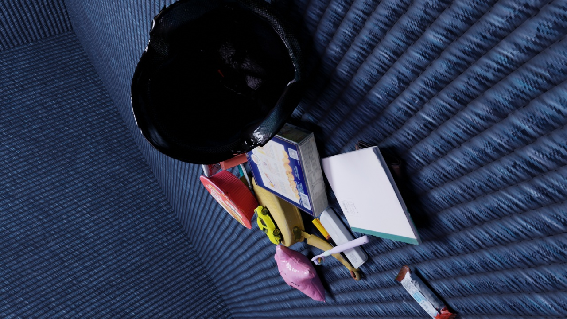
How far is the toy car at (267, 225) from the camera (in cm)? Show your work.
Edge pixels: (256, 207), (278, 244)
True span ≈ 10.3 cm
Apparent span = √((278 − 256)² + (244 − 207)²) = 43 px
Focal length ≈ 410 px
Depth = focal length × true span ÷ apparent span = 410 × 10.3 ÷ 43 = 98.2 cm
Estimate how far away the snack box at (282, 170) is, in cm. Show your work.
Edge pixels: (289, 123), (311, 215)
True span ≈ 18.3 cm
Apparent span = √((311 − 289)² + (215 − 123)²) = 95 px
Depth = focal length × true span ÷ apparent span = 410 × 18.3 ÷ 95 = 79.0 cm
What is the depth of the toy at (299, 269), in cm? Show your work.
Edge pixels: (277, 245), (324, 301)
True span ≈ 18.3 cm
Apparent span = √((324 − 277)² + (301 − 245)²) = 73 px
Depth = focal length × true span ÷ apparent span = 410 × 18.3 ÷ 73 = 102.8 cm
